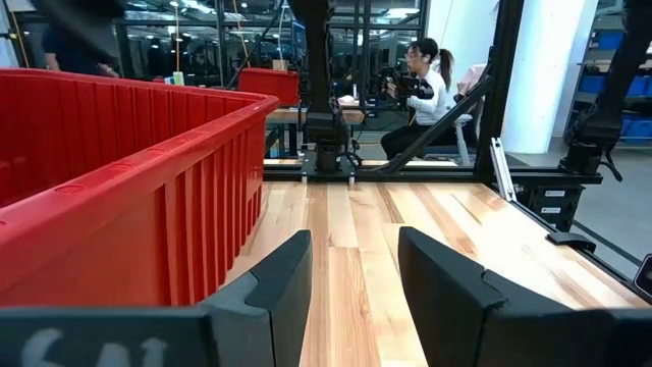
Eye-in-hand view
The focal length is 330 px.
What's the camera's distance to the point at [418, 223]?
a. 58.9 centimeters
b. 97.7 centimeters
a. 58.9 centimeters
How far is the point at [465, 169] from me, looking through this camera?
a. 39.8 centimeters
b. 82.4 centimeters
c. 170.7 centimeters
b. 82.4 centimeters
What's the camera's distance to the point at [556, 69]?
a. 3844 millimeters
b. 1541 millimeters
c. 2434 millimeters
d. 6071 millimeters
a. 3844 millimeters
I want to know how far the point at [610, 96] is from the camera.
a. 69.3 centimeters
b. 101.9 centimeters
a. 69.3 centimeters
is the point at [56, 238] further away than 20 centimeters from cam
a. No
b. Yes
a. No
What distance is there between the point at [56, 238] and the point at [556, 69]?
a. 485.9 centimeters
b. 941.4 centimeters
a. 485.9 centimeters
